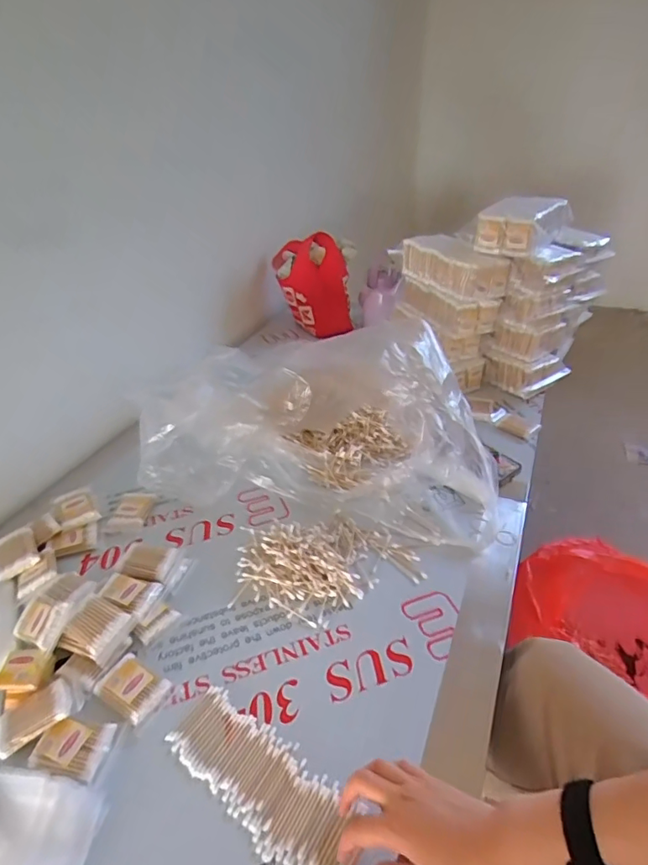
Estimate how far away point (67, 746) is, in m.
0.546
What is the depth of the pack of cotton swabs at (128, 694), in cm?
60.8
